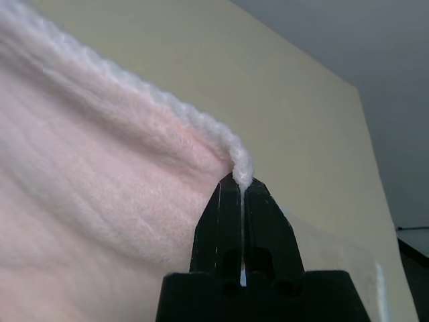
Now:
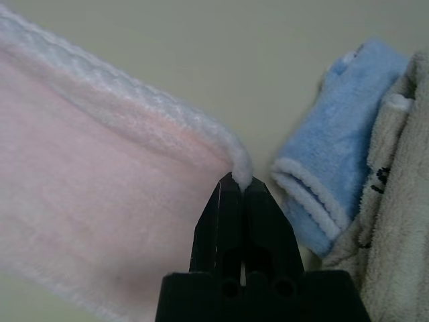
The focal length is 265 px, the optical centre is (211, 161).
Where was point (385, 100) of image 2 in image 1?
hidden
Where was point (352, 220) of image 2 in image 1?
out of view
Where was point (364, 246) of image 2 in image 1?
out of view
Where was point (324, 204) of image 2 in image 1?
out of view
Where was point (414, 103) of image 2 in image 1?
hidden
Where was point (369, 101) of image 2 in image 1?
hidden
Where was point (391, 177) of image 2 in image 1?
out of view
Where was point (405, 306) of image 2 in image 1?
out of view
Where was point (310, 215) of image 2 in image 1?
out of view
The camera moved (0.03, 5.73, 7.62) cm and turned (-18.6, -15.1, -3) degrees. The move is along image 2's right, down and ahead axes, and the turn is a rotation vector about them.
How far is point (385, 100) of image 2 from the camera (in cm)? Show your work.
Same point in image 1: hidden, so can't triangulate
Depth ≈ 15.4 cm
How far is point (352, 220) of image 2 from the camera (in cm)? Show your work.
Same point in image 1: out of view, so can't triangulate
Depth ≈ 15.1 cm
